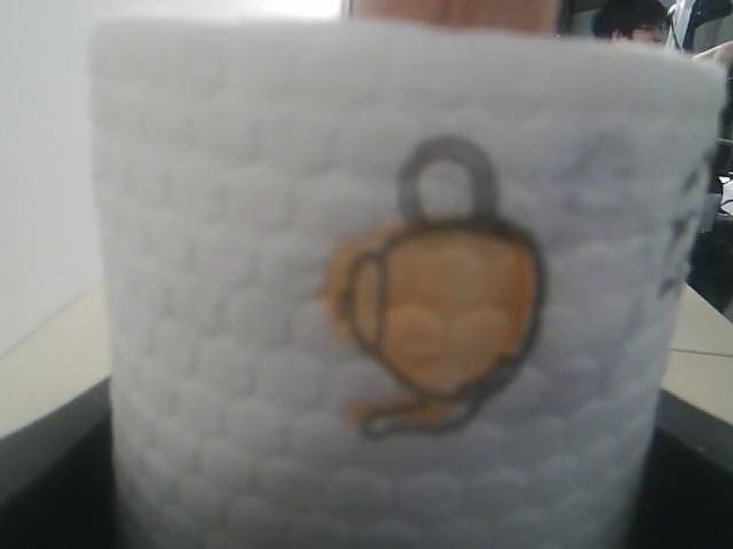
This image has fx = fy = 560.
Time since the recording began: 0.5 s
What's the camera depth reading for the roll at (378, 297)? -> 5.7 centimetres
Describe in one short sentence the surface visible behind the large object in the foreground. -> There is a pale, cream-coloured flat surface beside a white wall or panel.
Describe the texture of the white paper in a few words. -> Quilted, with raised bumps
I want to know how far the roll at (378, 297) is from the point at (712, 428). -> 5.0 centimetres
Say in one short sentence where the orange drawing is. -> The orange drawing is on the side of the white paper roll.
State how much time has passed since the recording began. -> 0.5 s
